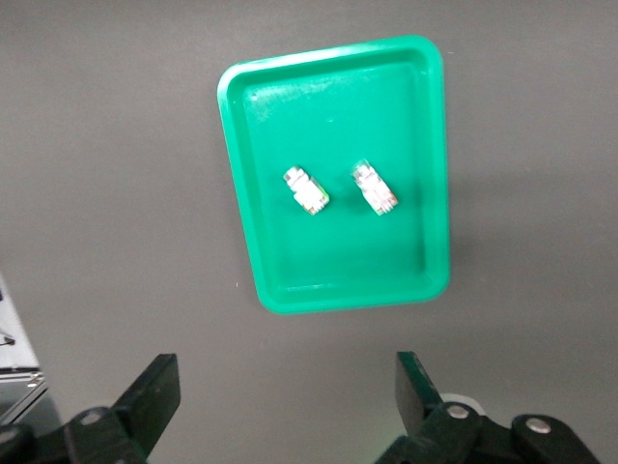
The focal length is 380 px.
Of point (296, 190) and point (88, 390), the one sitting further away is point (88, 390).
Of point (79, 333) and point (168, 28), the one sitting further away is point (79, 333).
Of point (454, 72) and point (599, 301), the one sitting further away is point (599, 301).
